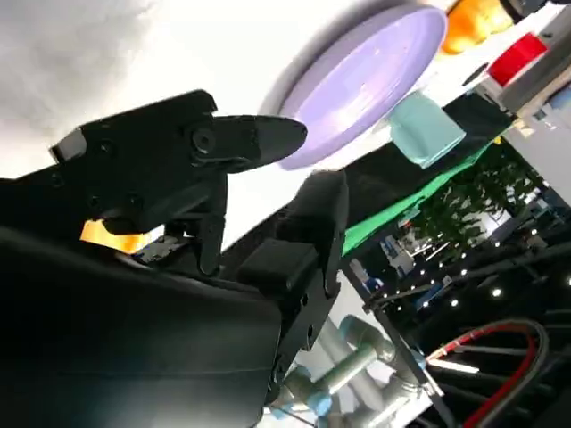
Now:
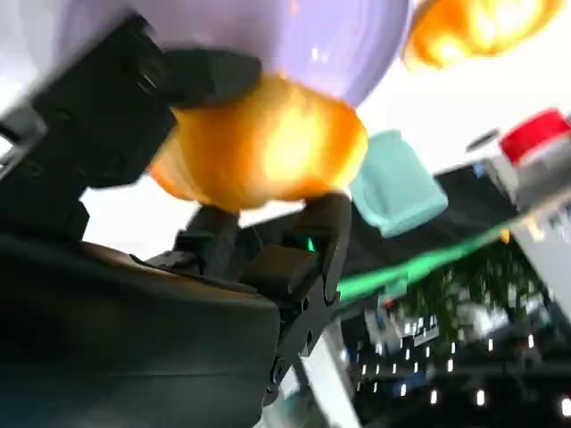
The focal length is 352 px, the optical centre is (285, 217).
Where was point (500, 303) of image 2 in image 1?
[501, 202]
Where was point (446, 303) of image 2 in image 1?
[451, 214]
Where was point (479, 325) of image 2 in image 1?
[484, 226]
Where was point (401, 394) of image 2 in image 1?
[424, 305]
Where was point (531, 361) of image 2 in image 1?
[536, 248]
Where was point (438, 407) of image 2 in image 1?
[459, 308]
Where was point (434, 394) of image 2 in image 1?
[454, 298]
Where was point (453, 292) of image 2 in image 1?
[456, 202]
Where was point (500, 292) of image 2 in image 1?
[498, 192]
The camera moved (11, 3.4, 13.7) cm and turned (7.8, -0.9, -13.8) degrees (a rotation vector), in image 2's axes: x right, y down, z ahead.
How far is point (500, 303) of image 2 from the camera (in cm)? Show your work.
Match in image 1: (501, 202)
Lens distortion: small
Without the rotation = (501, 202) rotated by (-7.8, 0.9, 13.8) degrees = (503, 304)
Disparity in x = 503 - 500 = 3 px, too small to triangulate
Depth by eye ~ 373.9 cm
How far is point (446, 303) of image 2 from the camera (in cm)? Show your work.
Match in image 1: (451, 214)
Lens distortion: small
Without the rotation = (451, 214) rotated by (-7.8, 0.9, 13.8) degrees = (450, 303)
Disparity in x = 450 - 446 = 4 px, too small to triangulate
Depth by eye ~ 395.8 cm
